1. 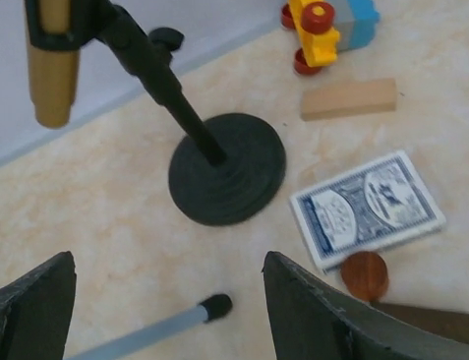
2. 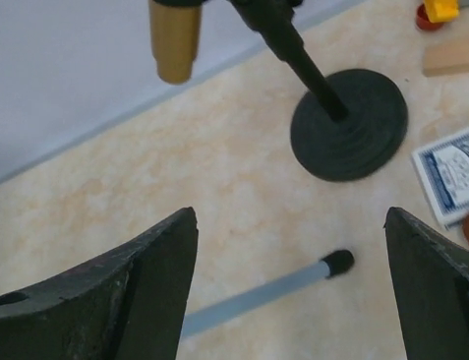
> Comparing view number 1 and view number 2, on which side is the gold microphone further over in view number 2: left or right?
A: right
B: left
A: right
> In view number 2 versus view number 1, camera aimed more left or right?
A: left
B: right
A: left
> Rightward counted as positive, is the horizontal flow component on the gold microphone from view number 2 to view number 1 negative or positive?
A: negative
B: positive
A: negative
